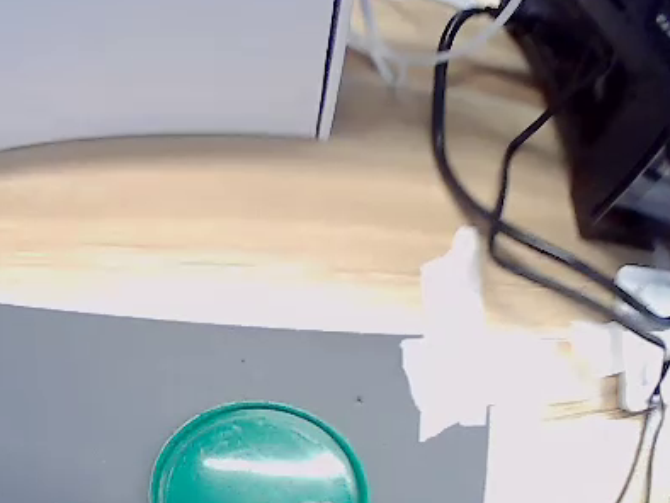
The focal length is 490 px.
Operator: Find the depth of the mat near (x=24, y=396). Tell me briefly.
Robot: The range from the camera to the mat near (x=24, y=396) is 16.6 centimeters.
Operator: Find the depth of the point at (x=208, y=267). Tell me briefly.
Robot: The range from the camera to the point at (x=208, y=267) is 20.3 centimeters.
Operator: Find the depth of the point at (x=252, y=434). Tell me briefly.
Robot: The range from the camera to the point at (x=252, y=434) is 17.3 centimeters.
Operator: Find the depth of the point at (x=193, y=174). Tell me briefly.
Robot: The range from the camera to the point at (x=193, y=174) is 22.1 centimeters.
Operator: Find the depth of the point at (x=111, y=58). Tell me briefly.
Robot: The range from the camera to the point at (x=111, y=58) is 16.8 centimeters.
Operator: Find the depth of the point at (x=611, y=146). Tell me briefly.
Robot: The range from the camera to the point at (x=611, y=146) is 19.2 centimeters.
